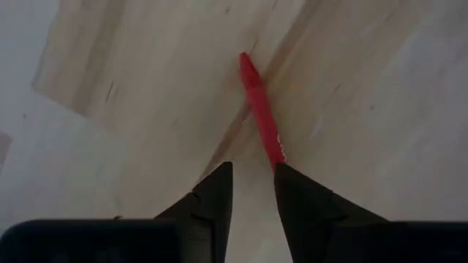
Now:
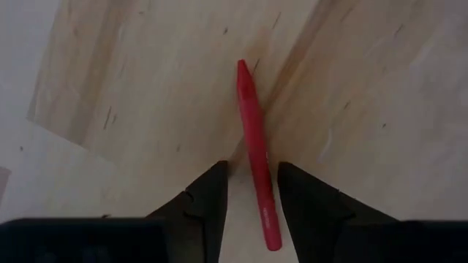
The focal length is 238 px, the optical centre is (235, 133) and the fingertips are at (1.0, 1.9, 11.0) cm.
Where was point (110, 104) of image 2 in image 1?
[113, 78]
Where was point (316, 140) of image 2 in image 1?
[307, 120]
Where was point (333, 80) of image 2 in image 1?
[324, 65]
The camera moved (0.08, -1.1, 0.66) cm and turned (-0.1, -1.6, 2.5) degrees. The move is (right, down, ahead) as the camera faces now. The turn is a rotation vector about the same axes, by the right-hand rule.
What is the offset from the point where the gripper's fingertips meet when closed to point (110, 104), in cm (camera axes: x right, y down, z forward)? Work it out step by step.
Same point in image 1: (113, 78)
Lens distortion: small
With the camera's turn undone = (113, 78) rotated by (0.1, 1.6, -2.5) degrees = (119, 83)
Shift in y = 83 - 104 = -21 px
Pixels from centre = 83 - 133 = -50 px
Depth = (focal length × move down - pixels from centre × move ahead) / shift = (238 × (-1.1) - (-50) × 0.66) / (-21) = (-261.8 - (-33)) / (-21) = -228.8 / (-21) = 10.9 cm
Right of the camera = (x - centre x) × depth / focal length = (110 - 235) × 10.9 / 238 = -5.7 cm
Down from the camera = (y - centre y) × depth / focal length = (104 - 133) × 10.9 / 238 = -1.3 cm
Offset = (right, down, depth) - fingertips = (-5.7, -1.3, 10.9) - (1.0, 1.9, 11.0) = (-6.7, -3.2, -0.1) cm
Between the fingers? no
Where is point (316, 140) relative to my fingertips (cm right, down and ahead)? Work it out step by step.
Same point in image 1: (307, 120)
Lens distortion: small
With the camera's turn undone = (307, 120) rotated by (0.1, 1.6, -2.5) degrees = (314, 116)
Shift in y = 116 - 140 = -24 px
Pixels from centre = 116 - 133 = -17 px
Depth = (focal length × move down - pixels from centre × move ahead) / shift = (238 × (-1.1) - (-17) × 0.66) / (-24) = (-261.8 - (-11.22)) / (-24) = -250.58 / (-24) = 10.4 cm
Right of the camera = (x - centre x) × depth / focal length = (316 - 235) × 10.4 / 238 = 3.5 cm
Down from the camera = (y - centre y) × depth / focal length = (140 - 133) × 10.4 / 238 = 0.3 cm
Offset = (right, down, depth) - fingertips = (3.5, 0.3, 10.4) - (1.0, 1.9, 11.0) = (2.5, -1.6, -0.6) cm
Between the fingers? maybe
